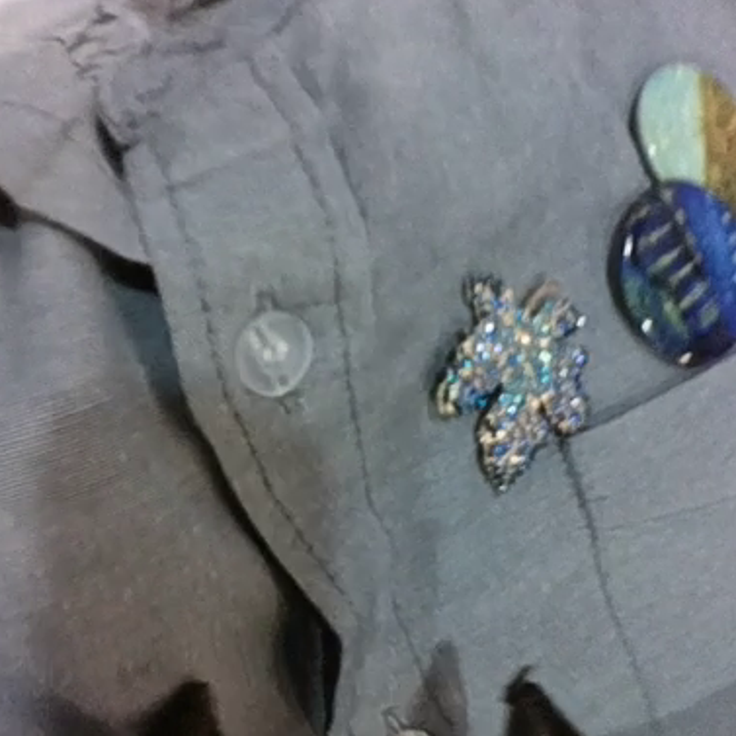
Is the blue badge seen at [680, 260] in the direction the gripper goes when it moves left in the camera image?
no
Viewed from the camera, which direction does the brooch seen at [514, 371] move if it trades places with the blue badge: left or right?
right
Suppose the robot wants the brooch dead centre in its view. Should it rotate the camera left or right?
right
